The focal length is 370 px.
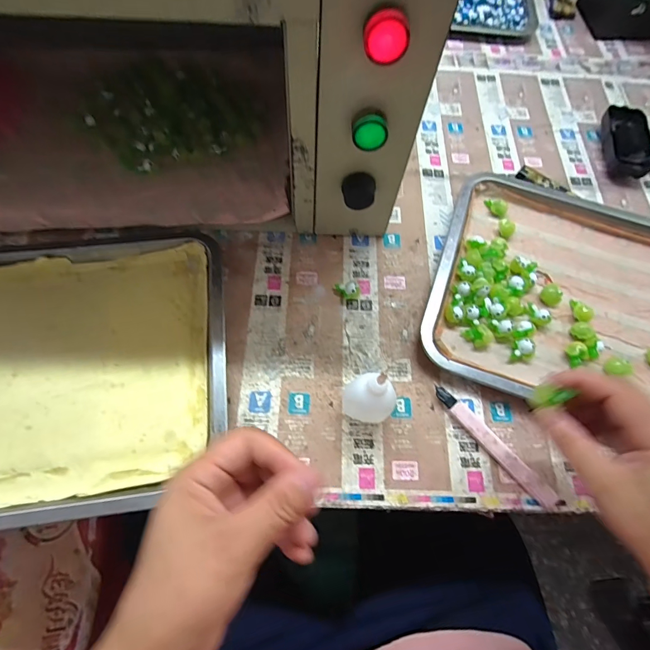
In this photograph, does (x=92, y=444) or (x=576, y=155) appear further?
(x=576, y=155)

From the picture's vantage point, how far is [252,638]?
15.61 inches

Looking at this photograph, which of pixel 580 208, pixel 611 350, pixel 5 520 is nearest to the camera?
pixel 5 520

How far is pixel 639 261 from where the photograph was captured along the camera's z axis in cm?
42.1

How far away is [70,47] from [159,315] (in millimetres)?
397

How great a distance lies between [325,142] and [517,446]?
320 mm

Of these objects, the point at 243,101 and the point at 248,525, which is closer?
the point at 248,525

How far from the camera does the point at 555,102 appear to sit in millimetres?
521

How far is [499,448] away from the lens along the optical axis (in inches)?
13.01

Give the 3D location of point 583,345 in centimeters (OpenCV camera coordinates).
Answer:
(25.5, 2.0, 36.8)

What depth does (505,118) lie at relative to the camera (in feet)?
1.670

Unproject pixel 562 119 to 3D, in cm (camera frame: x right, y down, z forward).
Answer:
(32.4, -28.1, 50.9)

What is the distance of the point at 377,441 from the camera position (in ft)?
1.111

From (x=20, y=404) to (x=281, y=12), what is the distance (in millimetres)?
374

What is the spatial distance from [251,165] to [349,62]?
0.692ft

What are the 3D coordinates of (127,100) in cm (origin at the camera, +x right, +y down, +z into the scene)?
(-23.9, -27.2, 45.3)

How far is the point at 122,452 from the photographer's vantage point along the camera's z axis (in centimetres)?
31.9

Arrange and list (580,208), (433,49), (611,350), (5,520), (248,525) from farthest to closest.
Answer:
(580,208) → (611,350) → (5,520) → (433,49) → (248,525)

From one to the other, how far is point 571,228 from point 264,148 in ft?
1.223

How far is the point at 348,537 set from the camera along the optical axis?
0.489 m

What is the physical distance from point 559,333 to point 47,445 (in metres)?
0.498

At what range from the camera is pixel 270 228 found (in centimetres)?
42.4
